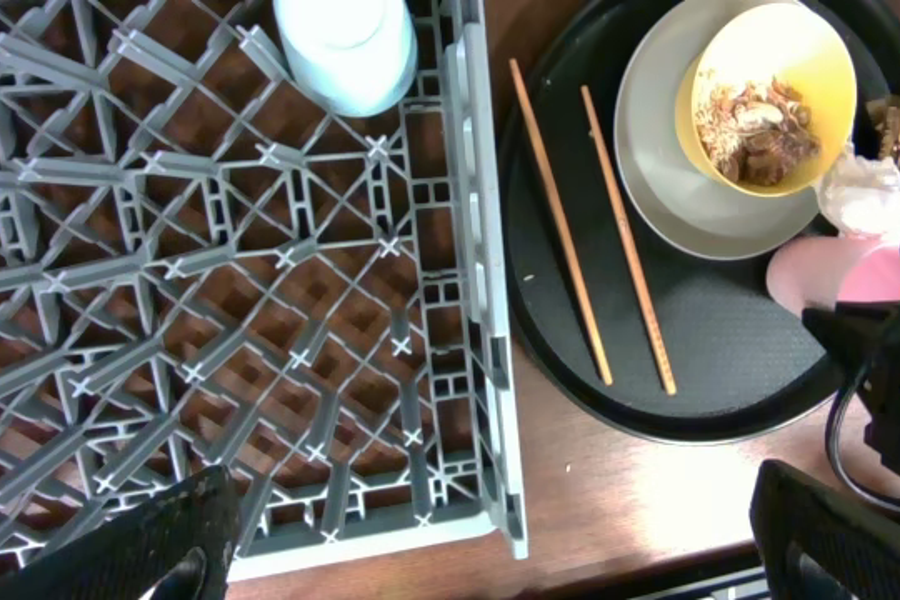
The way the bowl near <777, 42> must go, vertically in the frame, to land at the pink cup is down.
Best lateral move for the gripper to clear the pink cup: left.
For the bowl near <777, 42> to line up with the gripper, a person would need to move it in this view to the left.
